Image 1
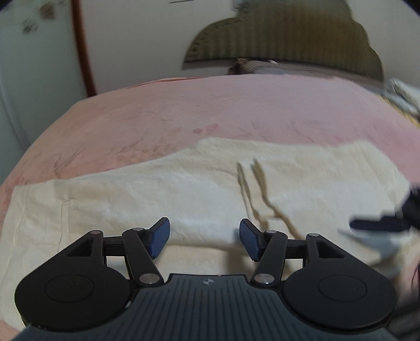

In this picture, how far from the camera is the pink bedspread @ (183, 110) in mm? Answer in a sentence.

Looking through the camera, the pink bedspread @ (183, 110) is about 396 mm away.

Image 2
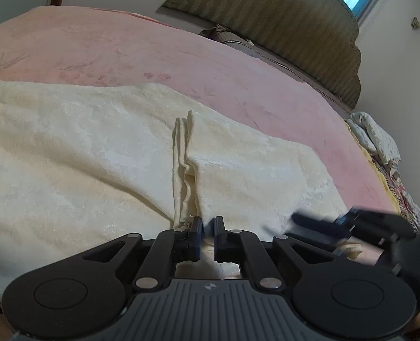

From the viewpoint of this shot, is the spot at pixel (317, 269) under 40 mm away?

no

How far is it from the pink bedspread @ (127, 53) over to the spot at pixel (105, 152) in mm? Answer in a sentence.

The direct distance between the pink bedspread @ (127, 53) and the spot at pixel (105, 152) works out to 256 mm.

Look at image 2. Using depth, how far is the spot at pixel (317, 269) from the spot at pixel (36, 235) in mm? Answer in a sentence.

The distance of the spot at pixel (317, 269) from the spot at pixel (36, 235) is about 158 mm.

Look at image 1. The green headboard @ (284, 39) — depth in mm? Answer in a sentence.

The camera is separated from the green headboard @ (284, 39) by 1114 mm.

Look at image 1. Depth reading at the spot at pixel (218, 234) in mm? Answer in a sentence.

Looking through the camera, the spot at pixel (218, 234) is about 148 mm away.

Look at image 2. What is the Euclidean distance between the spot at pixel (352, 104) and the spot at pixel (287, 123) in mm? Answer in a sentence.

The actual distance between the spot at pixel (352, 104) and the spot at pixel (287, 123) is close to 2056 mm.

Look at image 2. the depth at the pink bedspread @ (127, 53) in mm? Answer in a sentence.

The pink bedspread @ (127, 53) lies at roughly 306 mm from the camera.

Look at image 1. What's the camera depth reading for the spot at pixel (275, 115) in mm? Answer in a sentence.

The picture puts the spot at pixel (275, 115) at a depth of 363 mm.

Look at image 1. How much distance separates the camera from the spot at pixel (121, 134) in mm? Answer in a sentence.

The camera is separated from the spot at pixel (121, 134) by 333 mm.

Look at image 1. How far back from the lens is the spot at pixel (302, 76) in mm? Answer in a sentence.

The estimated depth of the spot at pixel (302, 76) from the camera is 660 mm.

